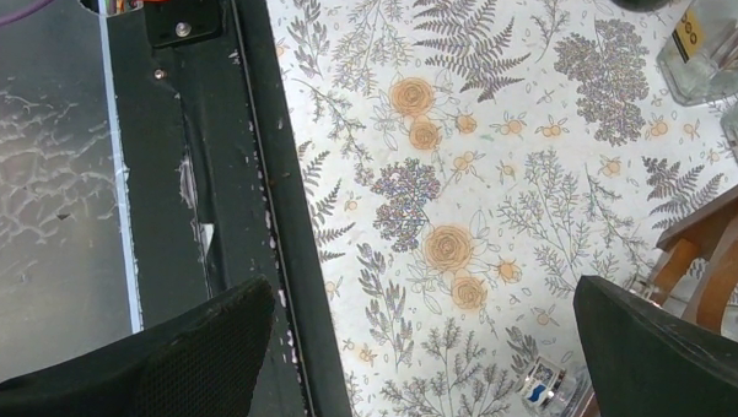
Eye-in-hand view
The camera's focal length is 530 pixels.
Which sits further from the lens, the spot at (704, 317) or the spot at (85, 49)?
=> the spot at (85, 49)
Please estimate how far the spot at (85, 49) lies from the spot at (382, 317). Use meters.
=> 0.393 m
Depth comparison between the spot at (500, 137) and the spot at (578, 415): which is farther?
=> the spot at (500, 137)
